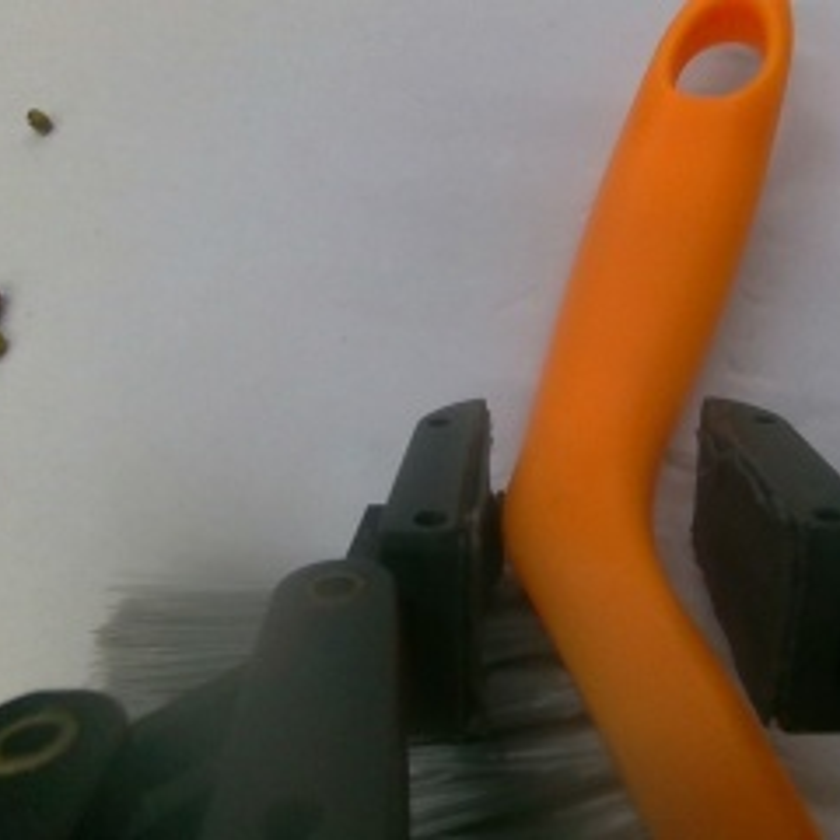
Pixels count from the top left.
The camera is 110 mm above the table.
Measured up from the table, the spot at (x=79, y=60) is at 0 mm.
